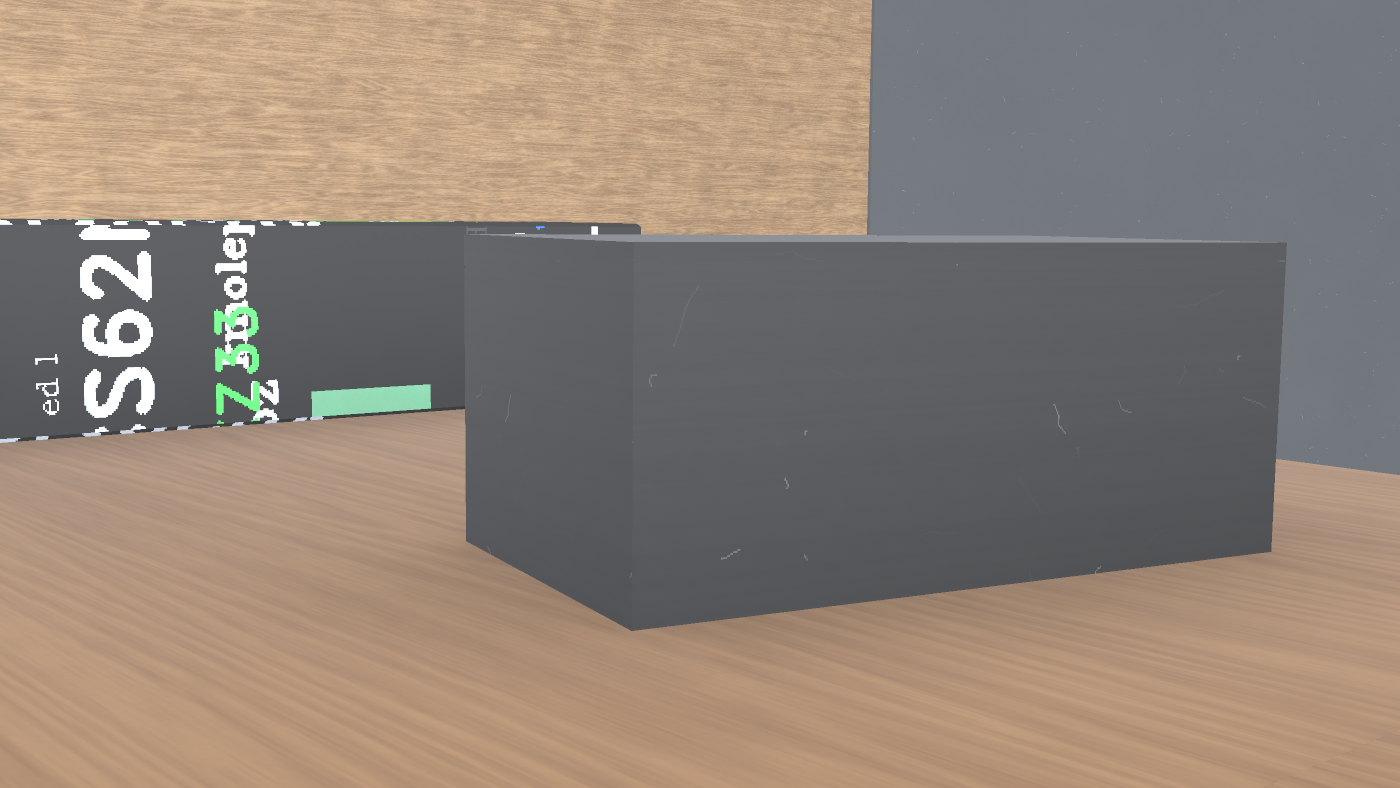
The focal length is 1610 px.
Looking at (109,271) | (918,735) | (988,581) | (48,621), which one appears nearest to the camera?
(918,735)

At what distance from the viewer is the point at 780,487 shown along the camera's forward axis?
179mm

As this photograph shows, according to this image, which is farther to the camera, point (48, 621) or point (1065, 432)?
point (1065, 432)

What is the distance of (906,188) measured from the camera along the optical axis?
0.594m

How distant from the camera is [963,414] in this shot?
0.190 metres

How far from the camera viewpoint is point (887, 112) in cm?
59.1

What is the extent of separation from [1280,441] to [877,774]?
52.1cm

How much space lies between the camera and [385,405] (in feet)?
1.153

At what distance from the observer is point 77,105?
2929mm

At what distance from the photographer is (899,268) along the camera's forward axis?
0.184 meters

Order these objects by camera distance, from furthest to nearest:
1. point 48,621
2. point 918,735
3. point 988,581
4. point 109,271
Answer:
1. point 109,271
2. point 988,581
3. point 48,621
4. point 918,735

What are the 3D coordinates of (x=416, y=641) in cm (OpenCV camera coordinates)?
(-3.0, 2.6, 16.8)

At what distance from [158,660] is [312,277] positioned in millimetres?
188

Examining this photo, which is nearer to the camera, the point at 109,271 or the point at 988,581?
the point at 988,581

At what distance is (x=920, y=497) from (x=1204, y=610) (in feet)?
0.114

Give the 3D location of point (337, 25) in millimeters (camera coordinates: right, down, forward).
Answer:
(-736, -748, 3262)

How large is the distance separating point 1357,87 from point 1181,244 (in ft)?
1.445

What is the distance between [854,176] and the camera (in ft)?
14.164

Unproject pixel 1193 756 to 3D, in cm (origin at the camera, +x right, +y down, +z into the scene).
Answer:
(4.1, 3.0, 13.4)

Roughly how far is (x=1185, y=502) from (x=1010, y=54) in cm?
40.8

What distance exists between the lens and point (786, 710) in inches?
5.73

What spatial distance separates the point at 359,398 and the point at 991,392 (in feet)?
0.622
